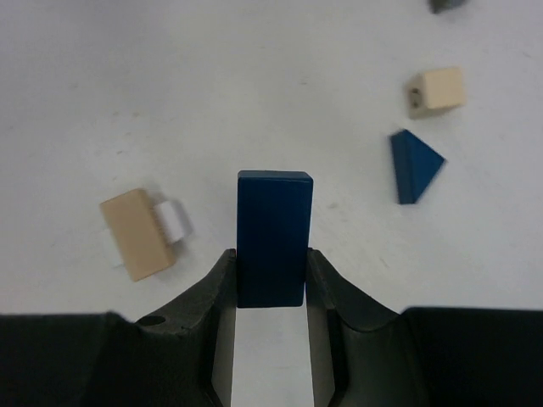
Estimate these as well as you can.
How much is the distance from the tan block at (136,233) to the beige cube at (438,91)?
237 millimetres
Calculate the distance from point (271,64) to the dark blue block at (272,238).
173 millimetres
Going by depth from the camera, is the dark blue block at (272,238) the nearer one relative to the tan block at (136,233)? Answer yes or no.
yes
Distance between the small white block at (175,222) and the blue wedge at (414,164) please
179 millimetres
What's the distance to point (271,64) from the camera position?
255 millimetres
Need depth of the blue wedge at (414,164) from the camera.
244 millimetres
